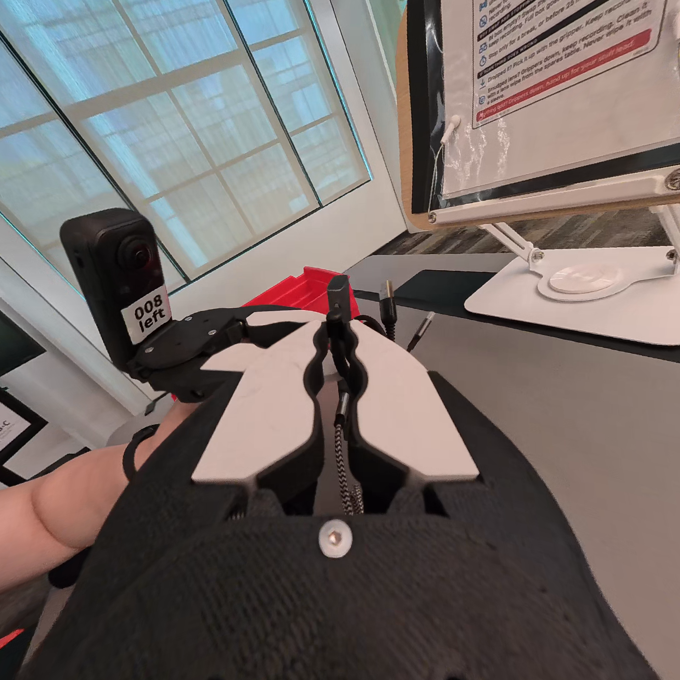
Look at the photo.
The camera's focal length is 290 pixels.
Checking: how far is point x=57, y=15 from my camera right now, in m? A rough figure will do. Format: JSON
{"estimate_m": 1.91}

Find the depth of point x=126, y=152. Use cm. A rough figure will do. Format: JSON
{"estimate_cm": 223}

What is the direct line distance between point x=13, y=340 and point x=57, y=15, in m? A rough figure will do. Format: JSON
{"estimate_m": 2.46}

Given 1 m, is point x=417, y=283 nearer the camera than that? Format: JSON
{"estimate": true}

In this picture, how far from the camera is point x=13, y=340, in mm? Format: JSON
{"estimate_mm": 1022}

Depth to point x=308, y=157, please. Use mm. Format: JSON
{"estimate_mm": 2888}

